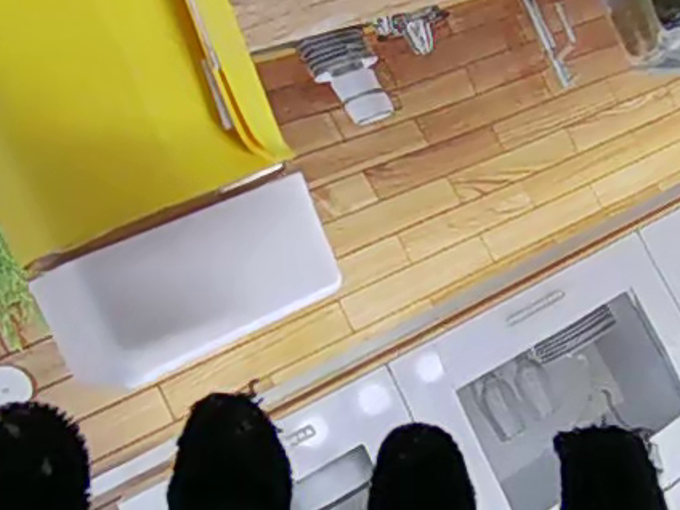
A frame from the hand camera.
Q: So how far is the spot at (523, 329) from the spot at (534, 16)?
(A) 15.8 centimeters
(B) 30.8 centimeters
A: B
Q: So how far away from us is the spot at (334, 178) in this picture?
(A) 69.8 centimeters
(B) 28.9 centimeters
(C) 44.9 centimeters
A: A
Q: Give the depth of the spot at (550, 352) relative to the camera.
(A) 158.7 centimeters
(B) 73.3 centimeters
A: B
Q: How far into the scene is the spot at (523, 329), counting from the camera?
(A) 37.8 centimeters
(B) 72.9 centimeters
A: B
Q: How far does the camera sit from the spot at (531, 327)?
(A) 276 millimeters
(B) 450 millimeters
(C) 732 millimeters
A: C
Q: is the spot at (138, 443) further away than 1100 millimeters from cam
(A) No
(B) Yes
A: A
